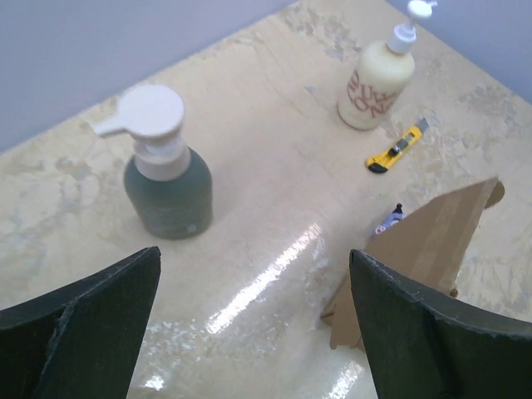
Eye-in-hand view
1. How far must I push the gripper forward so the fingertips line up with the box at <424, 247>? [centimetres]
6.6
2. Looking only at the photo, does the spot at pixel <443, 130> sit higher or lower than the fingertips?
higher
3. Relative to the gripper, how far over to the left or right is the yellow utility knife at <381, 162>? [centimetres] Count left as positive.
-18.0
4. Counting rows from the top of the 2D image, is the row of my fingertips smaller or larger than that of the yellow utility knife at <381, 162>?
larger
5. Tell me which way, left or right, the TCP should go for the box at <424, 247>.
right
